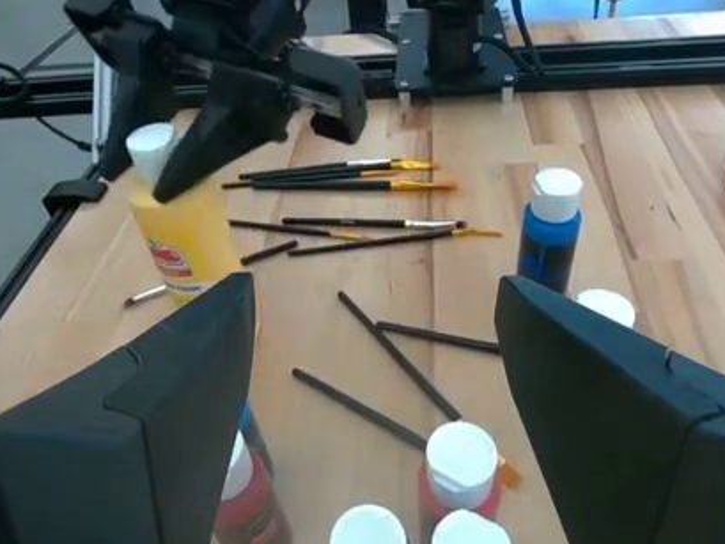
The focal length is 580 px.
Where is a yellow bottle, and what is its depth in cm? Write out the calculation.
Position in the image: (183, 227)
Edge pixels: (138, 226), (217, 190)
Size in pixels = √((217 − 138)² + (226 − 190)²) = 87 px
Real size ≈ 4.7 cm
Depth = focal length × real size / size in pixels = 580 × 4.7 / 87 = 31.3 cm
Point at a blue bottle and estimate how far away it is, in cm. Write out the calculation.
Position in the image: (553, 218)
Edge pixels: (523, 224), (579, 233)
Size in pixels = √((579 − 523)² + (233 − 224)²) = 57 px
Real size ≈ 3.2 cm
Depth = focal length × real size / size in pixels = 580 × 3.2 / 57 = 32.6 cm
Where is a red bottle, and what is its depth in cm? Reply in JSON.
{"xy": [250, 516], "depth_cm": 24.5}
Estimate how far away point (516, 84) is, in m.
0.602
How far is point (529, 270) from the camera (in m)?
0.370
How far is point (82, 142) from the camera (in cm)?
66.9
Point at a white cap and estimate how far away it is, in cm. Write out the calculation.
Position in the image: (463, 458)
Edge pixels: (428, 465), (497, 465)
Size in pixels = 497 − 428 = 69 px
Real size ≈ 2.5 cm
Depth = focal length × real size / size in pixels = 580 × 2.5 / 69 = 21.0 cm
